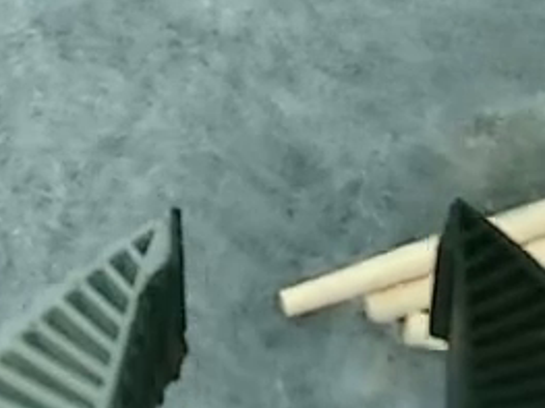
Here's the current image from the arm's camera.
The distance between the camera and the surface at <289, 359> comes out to fifteen centimetres.
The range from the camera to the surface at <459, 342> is eleven centimetres.
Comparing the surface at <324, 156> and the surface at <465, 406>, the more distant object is the surface at <324, 156>.
